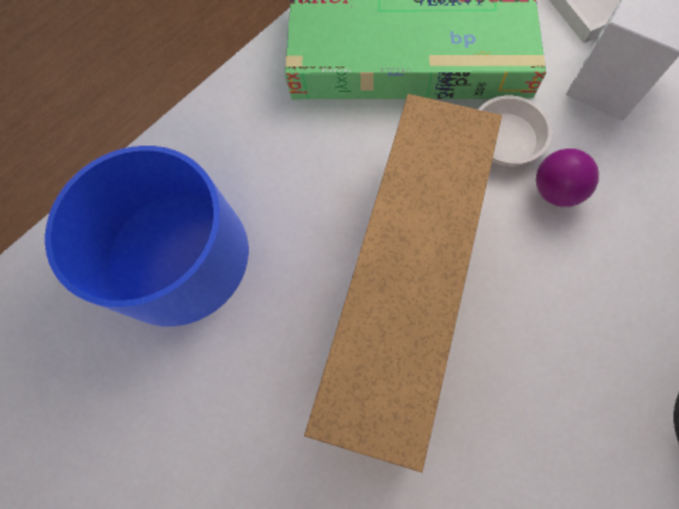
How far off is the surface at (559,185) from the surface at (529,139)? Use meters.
0.066 m

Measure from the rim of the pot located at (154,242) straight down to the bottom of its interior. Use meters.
0.064 m

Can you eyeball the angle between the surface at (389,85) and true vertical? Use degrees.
0 degrees

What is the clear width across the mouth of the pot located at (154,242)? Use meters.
0.099 m

